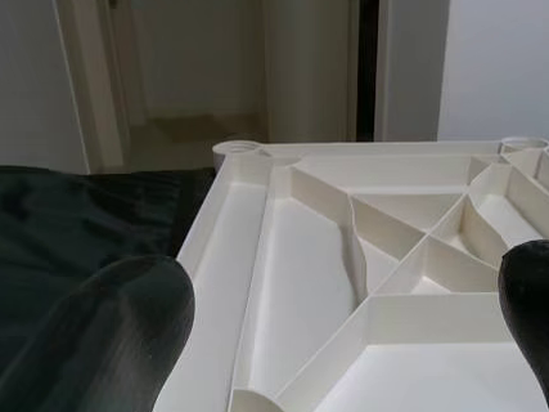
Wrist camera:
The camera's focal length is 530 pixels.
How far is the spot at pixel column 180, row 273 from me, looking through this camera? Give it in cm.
It's 9.6 centimeters away.
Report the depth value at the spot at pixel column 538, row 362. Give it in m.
About 0.084 meters from the camera.
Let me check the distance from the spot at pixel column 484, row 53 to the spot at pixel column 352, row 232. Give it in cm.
The distance is about 44.3 centimeters.
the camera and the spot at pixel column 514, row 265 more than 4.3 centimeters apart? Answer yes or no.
Yes
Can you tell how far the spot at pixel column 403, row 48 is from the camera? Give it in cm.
Close to 78.4 centimeters.
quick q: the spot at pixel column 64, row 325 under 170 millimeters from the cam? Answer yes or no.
Yes
